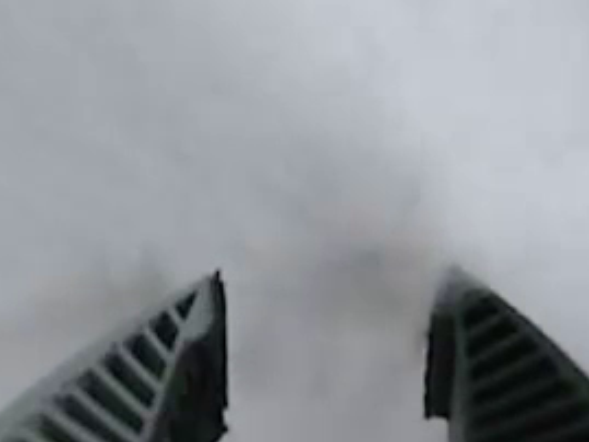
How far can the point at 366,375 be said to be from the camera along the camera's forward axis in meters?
0.117

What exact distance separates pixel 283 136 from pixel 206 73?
1.1 cm

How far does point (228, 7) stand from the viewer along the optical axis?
103mm

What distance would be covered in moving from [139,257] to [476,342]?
38 millimetres

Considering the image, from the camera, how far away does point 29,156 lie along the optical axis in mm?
107

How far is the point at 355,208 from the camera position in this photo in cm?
11.1

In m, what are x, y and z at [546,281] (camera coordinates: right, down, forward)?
(0.028, 0.007, 0.114)

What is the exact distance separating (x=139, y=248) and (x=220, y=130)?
0.016m

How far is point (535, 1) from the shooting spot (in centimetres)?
10.4

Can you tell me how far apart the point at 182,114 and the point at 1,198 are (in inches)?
0.87

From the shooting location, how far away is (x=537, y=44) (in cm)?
10.5

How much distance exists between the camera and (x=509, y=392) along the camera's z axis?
0.100 meters

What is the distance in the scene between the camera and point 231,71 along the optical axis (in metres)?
0.105

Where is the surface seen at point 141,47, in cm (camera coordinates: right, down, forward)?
(-1.6, -1.8, 10.4)

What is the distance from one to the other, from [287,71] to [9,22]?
0.030m

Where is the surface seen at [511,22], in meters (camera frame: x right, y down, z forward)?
(0.023, -0.021, 0.105)

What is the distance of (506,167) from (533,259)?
0.037ft

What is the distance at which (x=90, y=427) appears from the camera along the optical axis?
0.096 m
